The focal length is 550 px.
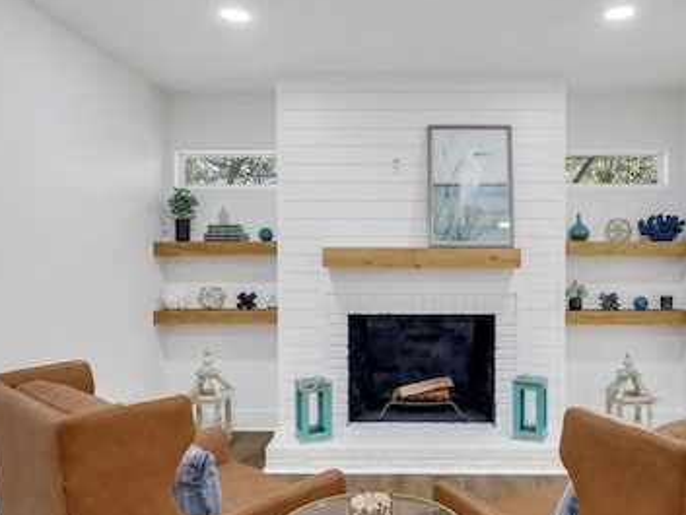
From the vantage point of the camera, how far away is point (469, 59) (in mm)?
3517

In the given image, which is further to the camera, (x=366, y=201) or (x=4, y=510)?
(x=366, y=201)

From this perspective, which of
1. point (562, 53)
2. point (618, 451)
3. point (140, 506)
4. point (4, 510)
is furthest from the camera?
point (562, 53)

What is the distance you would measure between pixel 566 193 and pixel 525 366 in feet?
4.76

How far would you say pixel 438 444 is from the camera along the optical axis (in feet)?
11.8

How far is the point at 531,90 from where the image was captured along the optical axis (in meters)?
3.78

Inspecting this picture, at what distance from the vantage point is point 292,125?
3981 mm

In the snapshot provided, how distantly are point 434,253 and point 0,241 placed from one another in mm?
2417

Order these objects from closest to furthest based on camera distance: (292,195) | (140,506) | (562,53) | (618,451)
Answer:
1. (618,451)
2. (140,506)
3. (562,53)
4. (292,195)

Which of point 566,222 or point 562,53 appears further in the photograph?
point 566,222

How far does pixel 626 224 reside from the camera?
4.17m

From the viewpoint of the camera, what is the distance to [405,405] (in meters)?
4.09

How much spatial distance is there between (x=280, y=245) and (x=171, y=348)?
1341mm

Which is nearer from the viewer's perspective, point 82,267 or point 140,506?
point 140,506

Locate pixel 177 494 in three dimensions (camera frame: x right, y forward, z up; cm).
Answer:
(-51, 183, -75)

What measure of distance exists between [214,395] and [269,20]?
258 cm

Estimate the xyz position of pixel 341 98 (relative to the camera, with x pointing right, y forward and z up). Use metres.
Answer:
(0.01, 3.94, 1.13)

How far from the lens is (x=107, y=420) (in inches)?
60.9

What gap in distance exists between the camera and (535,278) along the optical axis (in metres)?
3.80

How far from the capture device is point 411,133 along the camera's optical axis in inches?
153

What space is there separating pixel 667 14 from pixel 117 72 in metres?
3.41

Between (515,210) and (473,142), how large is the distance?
1.88 feet

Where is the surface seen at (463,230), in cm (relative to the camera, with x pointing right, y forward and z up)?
(87, 380, 19)
